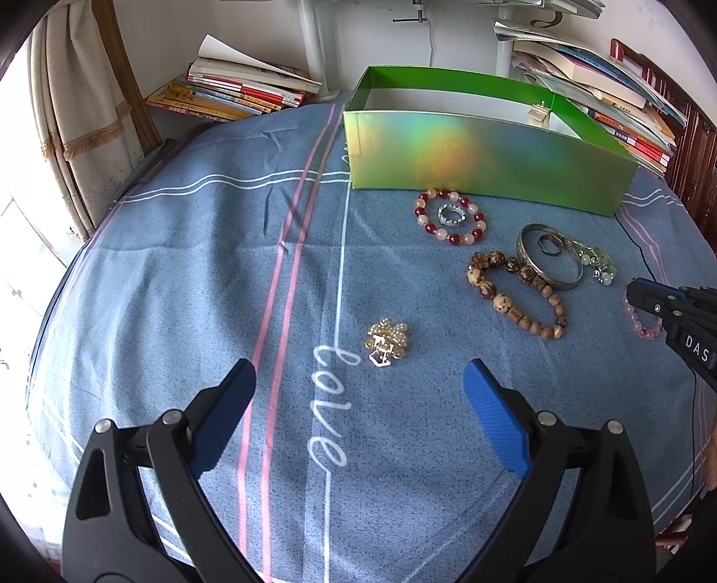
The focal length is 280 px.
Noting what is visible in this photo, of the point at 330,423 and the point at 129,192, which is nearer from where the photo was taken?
the point at 330,423

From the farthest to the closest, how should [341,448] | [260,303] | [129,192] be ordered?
[129,192]
[260,303]
[341,448]

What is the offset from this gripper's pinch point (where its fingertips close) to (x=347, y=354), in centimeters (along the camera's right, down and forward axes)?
(-0.6, 0.3, 1.4)

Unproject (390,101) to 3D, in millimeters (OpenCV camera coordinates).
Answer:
(43, -249, 314)

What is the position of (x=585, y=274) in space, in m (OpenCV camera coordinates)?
(0.173, -0.007, 0.157)

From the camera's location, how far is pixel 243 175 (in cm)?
26.9

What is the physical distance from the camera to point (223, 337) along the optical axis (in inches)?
6.07

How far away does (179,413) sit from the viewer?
0.064 m

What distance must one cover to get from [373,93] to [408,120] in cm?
19.8

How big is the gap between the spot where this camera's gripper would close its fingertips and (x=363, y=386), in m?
0.018

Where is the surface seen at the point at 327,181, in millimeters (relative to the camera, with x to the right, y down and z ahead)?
(-28, -95, 241)

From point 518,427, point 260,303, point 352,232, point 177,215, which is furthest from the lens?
point 177,215

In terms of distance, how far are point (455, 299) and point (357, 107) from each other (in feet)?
0.622

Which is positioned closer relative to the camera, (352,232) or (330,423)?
(330,423)

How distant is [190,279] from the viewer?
0.613ft

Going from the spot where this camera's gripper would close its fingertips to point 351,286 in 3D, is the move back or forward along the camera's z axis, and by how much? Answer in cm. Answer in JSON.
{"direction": "forward", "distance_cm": 4.0}

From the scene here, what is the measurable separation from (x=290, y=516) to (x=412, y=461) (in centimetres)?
6.6

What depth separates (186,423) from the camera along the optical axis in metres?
0.062

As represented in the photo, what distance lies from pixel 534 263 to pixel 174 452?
8.61 inches

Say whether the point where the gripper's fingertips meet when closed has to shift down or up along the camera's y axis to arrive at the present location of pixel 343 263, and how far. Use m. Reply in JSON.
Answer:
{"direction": "up", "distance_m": 0.049}

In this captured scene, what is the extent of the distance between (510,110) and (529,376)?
35.6 cm

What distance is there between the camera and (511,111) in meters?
0.286

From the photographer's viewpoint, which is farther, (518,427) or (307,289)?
(307,289)

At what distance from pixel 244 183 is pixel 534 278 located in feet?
0.906

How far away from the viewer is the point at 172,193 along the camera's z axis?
0.276 meters

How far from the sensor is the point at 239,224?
0.718ft

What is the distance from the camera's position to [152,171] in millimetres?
337
